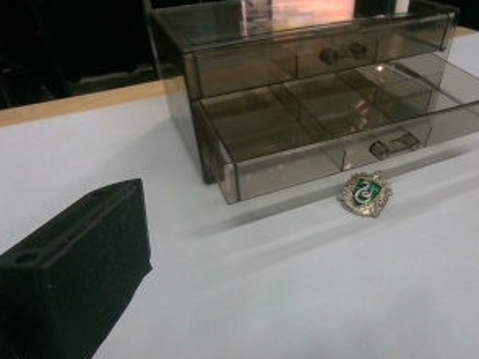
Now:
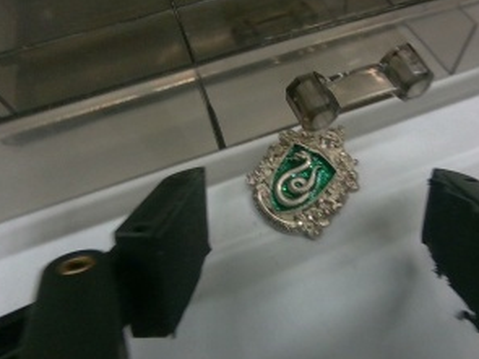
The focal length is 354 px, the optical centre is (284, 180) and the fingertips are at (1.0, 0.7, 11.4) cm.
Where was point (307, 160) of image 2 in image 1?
[367, 184]
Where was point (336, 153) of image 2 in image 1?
[380, 181]
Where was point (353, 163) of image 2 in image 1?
[388, 184]
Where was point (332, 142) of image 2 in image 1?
[377, 177]
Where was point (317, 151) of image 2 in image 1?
[371, 180]
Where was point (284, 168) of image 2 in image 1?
[357, 188]
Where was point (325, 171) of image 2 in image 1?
[377, 188]
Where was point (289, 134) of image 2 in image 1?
[356, 175]
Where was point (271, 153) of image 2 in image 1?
[349, 183]
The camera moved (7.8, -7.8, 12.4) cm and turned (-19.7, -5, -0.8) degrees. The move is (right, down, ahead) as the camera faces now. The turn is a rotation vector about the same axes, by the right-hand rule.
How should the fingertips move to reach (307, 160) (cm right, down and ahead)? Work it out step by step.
In image 1: (367, 184)
Lens distortion: small
Corrected for the turn = (367, 184) rotated by (19.7, 5, 0.8) degrees = (407, 58)
Disparity in y = 58 - 160 = -102 px
Pixels from centre = 58 - 180 = -122 px
Depth = (focal length * move down - pixels from centre * move ahead) / disparity = (354 * (-7.8) - (-122) * 12.4) / (-102) = (-2761.2 - (-1512.8)) / (-102) = -1248.4 / (-102) = 12.2 cm
Right of the camera = (x - centre x) * depth / focal length = (307 - 284) * 12.2 / 354 = 0.8 cm
Down from the camera = (y - centre y) * depth / focal length = (160 - 180) * 12.2 / 354 = -0.7 cm
Offset = (right, down, depth) - fingertips = (0.8, -0.7, 12.2) - (1.0, 0.7, 11.4) = (-0.2, -1.4, 0.8) cm
If I closed now, would that point be between the fingertips? maybe
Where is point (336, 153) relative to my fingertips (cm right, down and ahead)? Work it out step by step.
In image 1: (380, 181)
Lens distortion: small
Corrected for the turn = (380, 181) rotated by (19.7, 5, 0.8) degrees = (422, 54)
Disparity in y = 54 - 153 = -99 px
Pixels from centre = 54 - 180 = -126 px
Depth = (focal length * move down - pixels from centre * move ahead) / disparity = (354 * (-7.8) - (-126) * 12.4) / (-99) = (-2761.2 - (-1562.4)) / (-99) = -1198.8 / (-99) = 12.1 cm
Right of the camera = (x - centre x) * depth / focal length = (336 - 284) * 12.1 / 354 = 1.8 cm
Down from the camera = (y - centre y) * depth / focal length = (153 - 180) * 12.1 / 354 = -0.9 cm
Offset = (right, down, depth) - fingertips = (1.8, -0.9, 12.1) - (1.0, 0.7, 11.4) = (0.8, -1.6, 0.7) cm
If I closed now, would that point be between the fingertips? maybe
